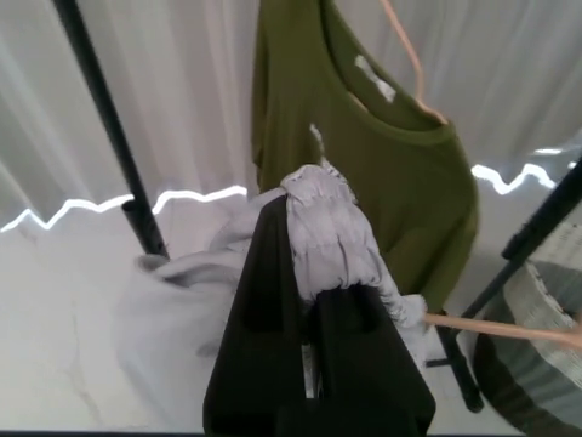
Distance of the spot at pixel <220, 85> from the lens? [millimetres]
Approx. 1153 millimetres.
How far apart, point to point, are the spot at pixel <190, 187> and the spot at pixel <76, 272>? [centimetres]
Approx. 50.5 centimetres.
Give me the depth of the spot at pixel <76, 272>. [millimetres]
Approx. 1306 millimetres.
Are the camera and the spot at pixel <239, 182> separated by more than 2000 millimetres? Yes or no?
No.
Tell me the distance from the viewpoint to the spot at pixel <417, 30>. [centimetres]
Approx. 110.4 centimetres.
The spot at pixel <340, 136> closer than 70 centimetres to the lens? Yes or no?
Yes.
